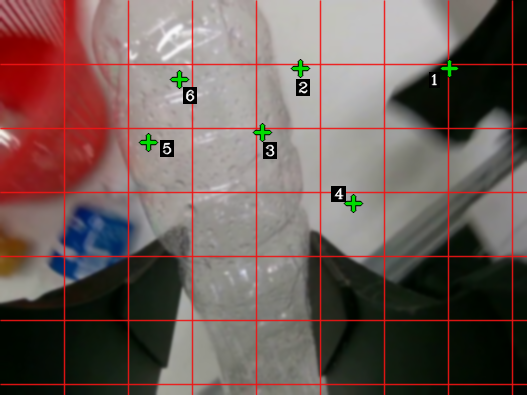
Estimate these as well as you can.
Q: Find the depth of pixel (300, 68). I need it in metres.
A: 0.383 m.
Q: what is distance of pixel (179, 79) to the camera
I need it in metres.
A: 0.099 m.
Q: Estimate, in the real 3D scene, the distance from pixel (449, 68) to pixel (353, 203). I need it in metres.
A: 0.205 m.
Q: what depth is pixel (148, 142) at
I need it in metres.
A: 0.106 m.
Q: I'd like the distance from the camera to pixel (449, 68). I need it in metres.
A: 0.216 m.
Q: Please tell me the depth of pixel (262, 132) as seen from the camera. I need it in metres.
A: 0.112 m.
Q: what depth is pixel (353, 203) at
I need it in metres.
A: 0.399 m.
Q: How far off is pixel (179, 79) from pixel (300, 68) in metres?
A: 0.318 m.
